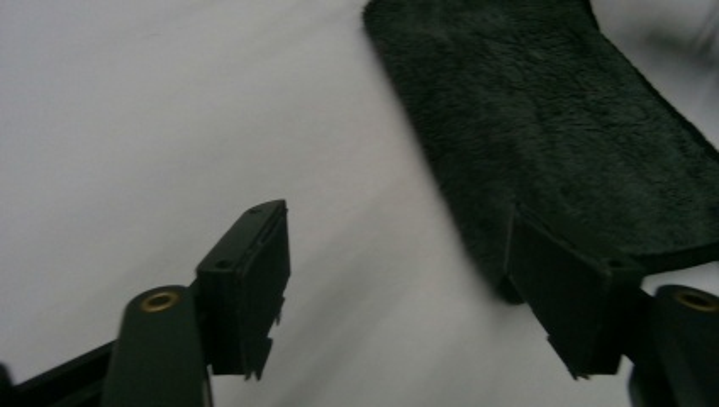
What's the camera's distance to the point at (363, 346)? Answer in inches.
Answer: 5.6 in.
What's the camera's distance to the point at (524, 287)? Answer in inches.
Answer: 3.6 in.
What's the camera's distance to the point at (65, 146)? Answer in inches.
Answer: 6.8 in.
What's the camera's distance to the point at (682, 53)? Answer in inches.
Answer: 10.5 in.
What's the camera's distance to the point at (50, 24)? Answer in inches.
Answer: 8.3 in.
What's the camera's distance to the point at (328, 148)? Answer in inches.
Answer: 7.4 in.
